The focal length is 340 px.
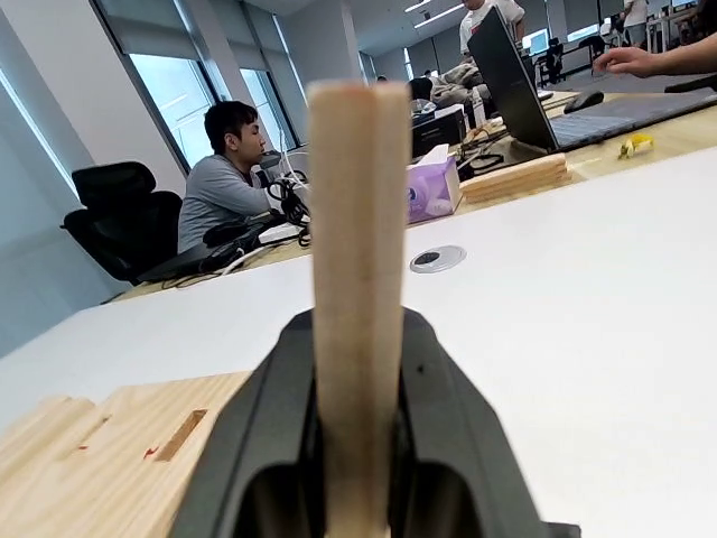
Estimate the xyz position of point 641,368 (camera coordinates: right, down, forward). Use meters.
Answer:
(0.137, 0.038, 0.164)

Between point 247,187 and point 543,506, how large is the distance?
1.340m

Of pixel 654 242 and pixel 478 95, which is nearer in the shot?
pixel 654 242

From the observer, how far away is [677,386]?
0.149m

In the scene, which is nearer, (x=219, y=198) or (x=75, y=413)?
(x=75, y=413)

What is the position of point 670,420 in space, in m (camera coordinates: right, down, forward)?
(0.128, 0.054, 0.138)

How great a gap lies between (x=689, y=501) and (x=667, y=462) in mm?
16

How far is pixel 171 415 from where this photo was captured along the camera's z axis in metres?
0.214

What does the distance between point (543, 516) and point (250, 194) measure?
1.323 meters

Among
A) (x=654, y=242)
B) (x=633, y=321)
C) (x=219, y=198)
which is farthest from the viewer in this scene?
(x=219, y=198)

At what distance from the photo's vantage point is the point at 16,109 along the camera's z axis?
1.395 meters

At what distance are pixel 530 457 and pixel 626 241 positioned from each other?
0.664 ft

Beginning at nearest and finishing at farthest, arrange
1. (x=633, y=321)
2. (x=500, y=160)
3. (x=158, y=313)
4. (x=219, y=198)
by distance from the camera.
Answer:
(x=633, y=321) → (x=158, y=313) → (x=500, y=160) → (x=219, y=198)

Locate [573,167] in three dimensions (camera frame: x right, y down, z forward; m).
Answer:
(0.304, -0.172, 0.481)

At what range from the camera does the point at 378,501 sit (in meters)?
0.068

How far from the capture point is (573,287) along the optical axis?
0.234m

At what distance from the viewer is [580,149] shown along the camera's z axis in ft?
1.800

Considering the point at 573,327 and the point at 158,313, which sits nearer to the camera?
the point at 573,327

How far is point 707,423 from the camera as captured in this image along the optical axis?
5.18 inches

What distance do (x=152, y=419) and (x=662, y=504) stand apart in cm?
25.7

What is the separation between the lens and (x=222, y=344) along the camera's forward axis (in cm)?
34.6

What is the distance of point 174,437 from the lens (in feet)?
0.642

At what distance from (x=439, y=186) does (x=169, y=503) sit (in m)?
0.447
